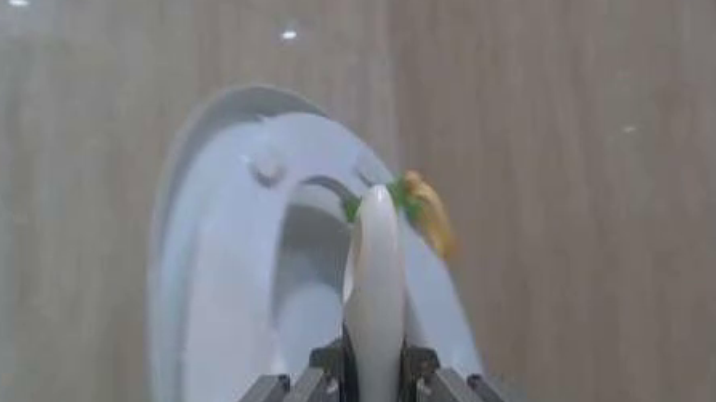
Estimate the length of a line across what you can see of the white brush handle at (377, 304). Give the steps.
Actual size ≈ 2.1 cm
Edge pixels: (345, 304), (402, 304)
Apparent size = 402 - 345 = 57 px
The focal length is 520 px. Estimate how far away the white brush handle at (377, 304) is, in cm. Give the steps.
Distance from the camera = focal length × actual size / apparent size = 520 × 2.1 / 57 = 19.2 cm
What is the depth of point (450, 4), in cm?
107.1
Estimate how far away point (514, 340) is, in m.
0.944
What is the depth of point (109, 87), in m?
0.776
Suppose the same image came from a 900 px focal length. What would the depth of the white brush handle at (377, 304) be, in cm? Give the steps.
Distance from the camera = focal length × actual size / apparent size = 900 × 2.1 / 57 = 33.2 cm
